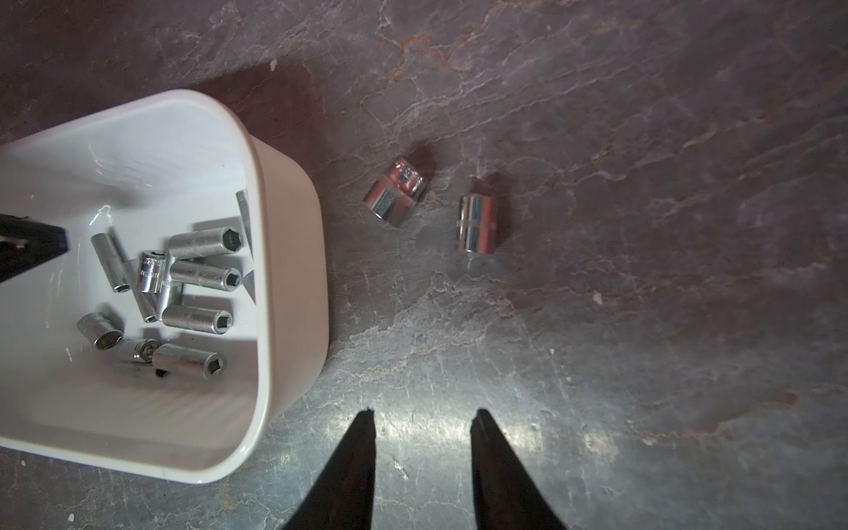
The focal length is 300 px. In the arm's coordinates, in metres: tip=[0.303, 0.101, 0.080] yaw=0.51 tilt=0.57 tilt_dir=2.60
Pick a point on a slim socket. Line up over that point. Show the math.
Slim socket: at (110, 258)
Going straight down, the gripper lands at: (460, 363)
Gap right in the image ≈ -0.270 m
Gap up in the image ≈ 0.054 m
Image right, in the arm's axes = (cos(yaw), sin(yaw)) = (cos(0.51), sin(0.51)) = (0.873, 0.488)
Image up, in the arm's axes = (-sin(yaw), cos(yaw)) = (-0.488, 0.873)
Move = gap right × image right + gap up × image up = -0.270 × (0.873, 0.488) + 0.054 × (-0.488, 0.873) = (-0.262, -0.085) m
New position = tip + move = (0.303, 0.101) + (-0.262, -0.085) = (0.041, 0.016) m
Length of the move = √((-0.262)² + (-0.085)²) = 0.275 m
Already lined up (within 0.02 m)? 0.275 ≥ 0.02, so no
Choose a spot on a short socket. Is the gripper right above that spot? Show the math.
Short socket: at (95, 326)
Going straight down, the gripper lands at: (460, 363)
Gap right in the image ≈ -0.279 m
Gap up in the image ≈ 0.005 m
Image right, in the arm's axes = (cos(yaw), sin(yaw)) = (cos(0.51), sin(0.51)) = (0.873, 0.488)
Image up, in the arm's axes = (-sin(yaw), cos(yaw)) = (-0.488, 0.873)
Move = gap right × image right + gap up × image up = -0.279 × (0.873, 0.488) + 0.005 × (-0.488, 0.873) = (-0.246, -0.132) m
New position = tip + move = (0.303, 0.101) + (-0.246, -0.132) = (0.057, -0.031) m
Length of the move = √((-0.246)² + (-0.132)²) = 0.279 m
Lined up (within 0.02 m)? 0.279 ≥ 0.02, so no
